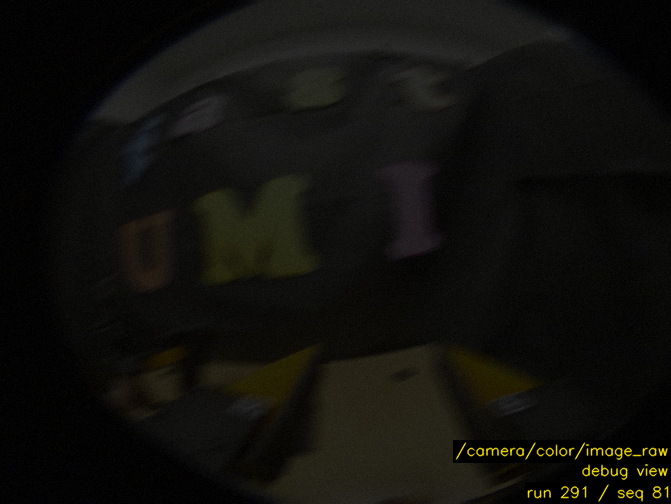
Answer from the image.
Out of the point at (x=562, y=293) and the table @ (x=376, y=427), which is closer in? table @ (x=376, y=427)
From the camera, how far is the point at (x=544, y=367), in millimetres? 508
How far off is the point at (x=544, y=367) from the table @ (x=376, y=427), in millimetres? 817
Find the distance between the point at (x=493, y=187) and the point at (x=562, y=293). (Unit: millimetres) 563
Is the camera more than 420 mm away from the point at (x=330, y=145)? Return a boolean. true
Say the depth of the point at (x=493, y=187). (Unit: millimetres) 670
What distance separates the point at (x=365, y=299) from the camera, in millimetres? 684
